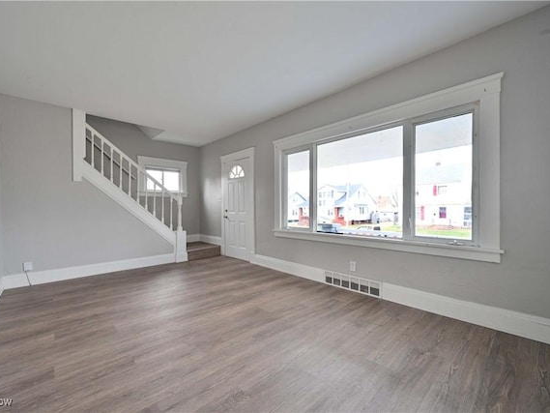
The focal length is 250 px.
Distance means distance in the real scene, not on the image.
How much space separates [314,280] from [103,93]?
161 inches

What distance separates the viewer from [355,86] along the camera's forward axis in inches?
134

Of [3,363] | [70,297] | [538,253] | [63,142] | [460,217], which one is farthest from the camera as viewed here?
[63,142]

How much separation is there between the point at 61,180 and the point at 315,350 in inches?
175

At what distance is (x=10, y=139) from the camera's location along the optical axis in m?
3.49

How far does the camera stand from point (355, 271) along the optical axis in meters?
3.41

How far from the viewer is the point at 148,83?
326cm

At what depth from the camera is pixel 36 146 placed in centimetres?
369

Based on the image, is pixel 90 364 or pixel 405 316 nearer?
pixel 90 364

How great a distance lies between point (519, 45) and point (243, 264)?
4.61m

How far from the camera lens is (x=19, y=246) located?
11.7 ft

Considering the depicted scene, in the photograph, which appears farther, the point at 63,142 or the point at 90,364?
the point at 63,142

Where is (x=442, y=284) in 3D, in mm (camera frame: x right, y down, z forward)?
(1736, 817, 2674)

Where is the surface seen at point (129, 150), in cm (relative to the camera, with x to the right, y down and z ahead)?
(-334, -128, 563)

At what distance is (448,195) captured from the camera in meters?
2.68

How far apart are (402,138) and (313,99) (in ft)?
4.81

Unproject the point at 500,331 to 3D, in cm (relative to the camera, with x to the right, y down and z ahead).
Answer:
(203, 113, 234)

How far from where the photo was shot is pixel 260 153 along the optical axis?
4.88 m

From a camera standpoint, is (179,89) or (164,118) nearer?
(179,89)

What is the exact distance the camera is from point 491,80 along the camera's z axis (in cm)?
238

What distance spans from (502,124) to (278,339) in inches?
109

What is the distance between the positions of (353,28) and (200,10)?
1346 mm

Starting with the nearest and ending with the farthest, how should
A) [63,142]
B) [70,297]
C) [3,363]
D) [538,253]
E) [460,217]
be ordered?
[3,363], [538,253], [460,217], [70,297], [63,142]
